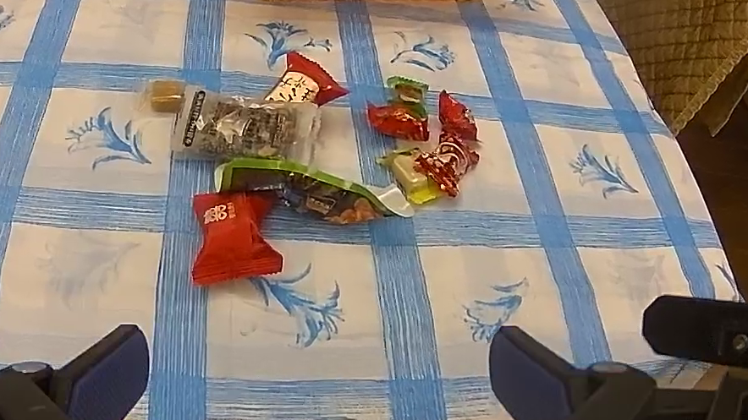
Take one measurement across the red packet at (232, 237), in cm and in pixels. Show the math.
Actual size ≈ 5.1 cm
Opposite edges: (227, 191), (238, 280)
Size in the image = sqrt((238 - 227)^2 + (280 - 191)^2) = 90 px
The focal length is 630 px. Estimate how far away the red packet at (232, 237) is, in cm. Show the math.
Distance = focal length * actual size / size in the image = 630 * 5.1 / 90 = 35.7 cm
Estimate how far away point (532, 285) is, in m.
0.373
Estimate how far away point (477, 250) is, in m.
0.382
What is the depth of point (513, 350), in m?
0.125
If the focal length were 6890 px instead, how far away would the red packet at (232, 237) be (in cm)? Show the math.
Distance = focal length * actual size / size in the image = 6890 * 5.1 / 90 = 390.4 cm
